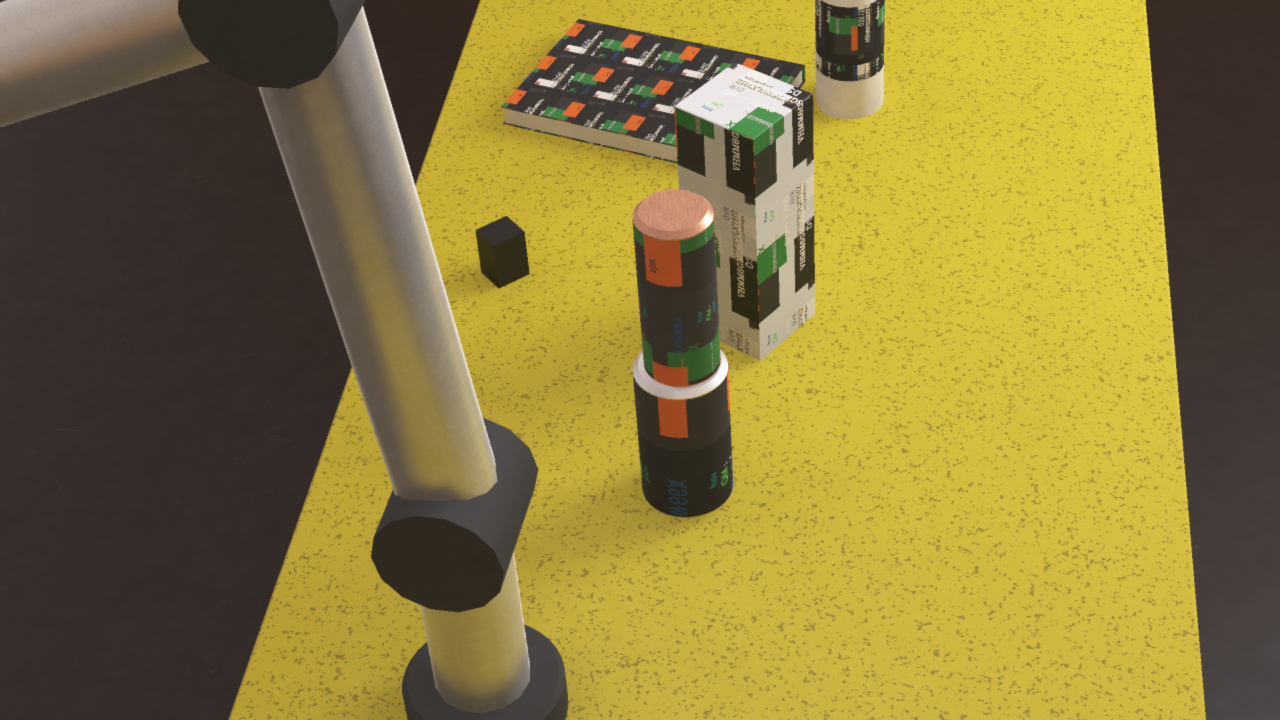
The range from the camera to the surface at (1025, 399) is 5.3 feet.
In the real scene, the book at (624, 87) and the can at (677, 287) are separated by 1.9 feet, point to point.
The depth of the book at (624, 87) is 6.3 feet.
The depth of the block at (502, 252) is 5.7 feet.
The camera's distance to the can at (677, 287) comes out to 4.6 feet.
The Euclidean distance from the block at (502, 252) to the surface at (535, 719) measures 1.6 feet.
